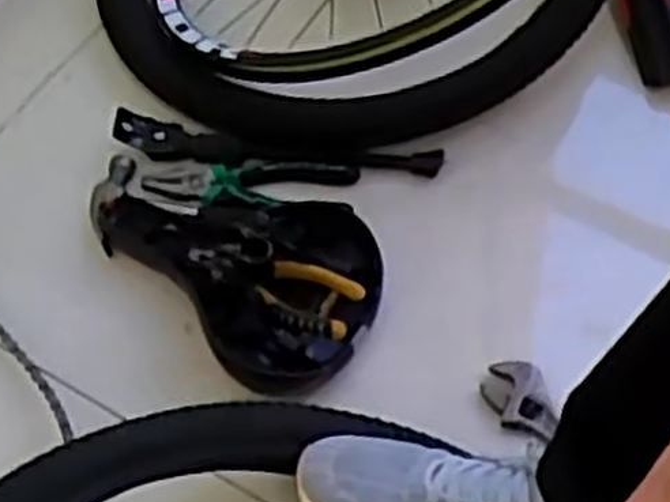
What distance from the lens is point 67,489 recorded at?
0.687 m

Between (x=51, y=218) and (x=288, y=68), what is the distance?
24.1cm

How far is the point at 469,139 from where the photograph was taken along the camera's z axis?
935 mm

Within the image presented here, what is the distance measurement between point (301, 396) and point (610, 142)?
1.246 ft

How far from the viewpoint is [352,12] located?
104.8 centimetres

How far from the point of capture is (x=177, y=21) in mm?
968

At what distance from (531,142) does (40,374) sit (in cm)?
46.5

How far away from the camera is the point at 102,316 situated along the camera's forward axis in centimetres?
86.6

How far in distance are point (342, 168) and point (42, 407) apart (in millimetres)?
318

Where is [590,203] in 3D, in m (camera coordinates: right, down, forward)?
(0.230, -0.043, 0.949)

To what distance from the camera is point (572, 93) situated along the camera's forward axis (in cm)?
94.8

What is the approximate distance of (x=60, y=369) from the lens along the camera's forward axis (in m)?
0.846

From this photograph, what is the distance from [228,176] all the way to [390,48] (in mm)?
182

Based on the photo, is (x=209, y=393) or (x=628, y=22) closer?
(x=209, y=393)

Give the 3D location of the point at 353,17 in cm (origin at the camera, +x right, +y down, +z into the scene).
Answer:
(1.9, -23.3, 105.2)

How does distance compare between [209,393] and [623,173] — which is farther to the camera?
[623,173]

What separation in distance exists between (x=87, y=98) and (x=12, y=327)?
23.1 cm

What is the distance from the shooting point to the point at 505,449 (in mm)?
789

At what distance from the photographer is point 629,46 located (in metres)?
0.953

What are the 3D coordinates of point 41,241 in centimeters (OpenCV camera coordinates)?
(-24.8, -0.8, 90.3)
